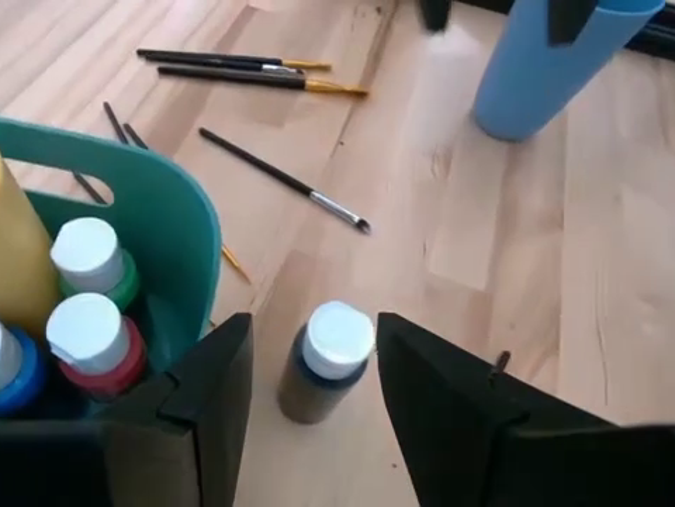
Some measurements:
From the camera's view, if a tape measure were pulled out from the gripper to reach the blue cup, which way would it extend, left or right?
Right
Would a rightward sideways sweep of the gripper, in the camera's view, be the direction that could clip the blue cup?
Yes
